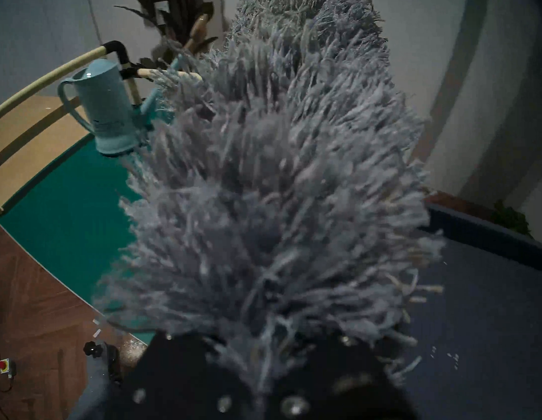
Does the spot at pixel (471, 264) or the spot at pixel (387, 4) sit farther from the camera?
The spot at pixel (387, 4)

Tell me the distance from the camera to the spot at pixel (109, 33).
Around 173.2 centimetres

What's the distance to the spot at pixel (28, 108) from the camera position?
Around 94.8 centimetres

